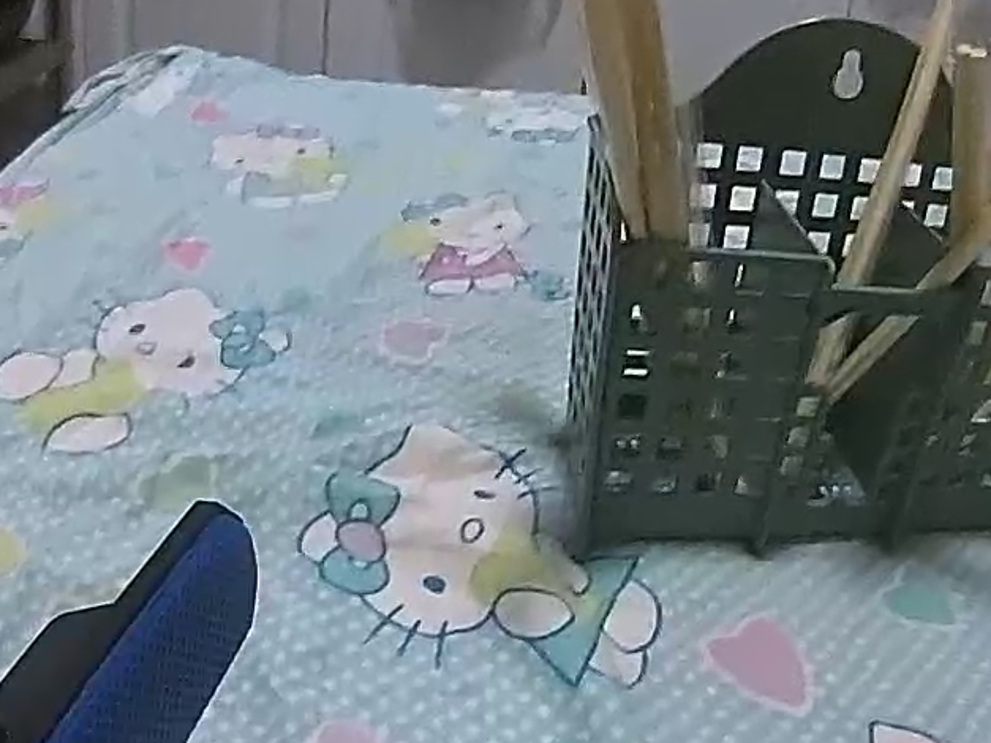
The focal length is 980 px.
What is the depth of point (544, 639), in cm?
25.7
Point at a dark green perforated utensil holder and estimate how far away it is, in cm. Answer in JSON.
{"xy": [696, 419], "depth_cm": 28.6}
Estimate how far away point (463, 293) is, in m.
0.44
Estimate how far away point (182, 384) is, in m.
0.34
